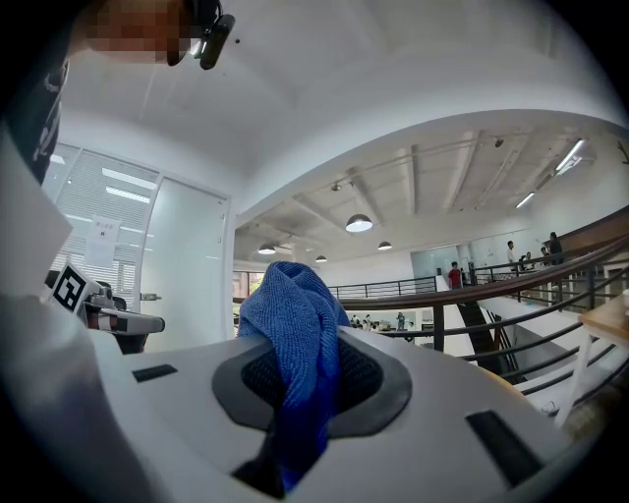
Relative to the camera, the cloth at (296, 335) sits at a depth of 0.2 ft.
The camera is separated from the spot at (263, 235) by 17.4 ft.
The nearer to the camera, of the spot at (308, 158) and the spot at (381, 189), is the spot at (308, 158).
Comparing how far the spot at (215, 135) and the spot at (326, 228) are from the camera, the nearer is the spot at (215, 135).
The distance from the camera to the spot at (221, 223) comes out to 5.8 ft.
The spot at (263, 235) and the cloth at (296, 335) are 18.4 ft apart.
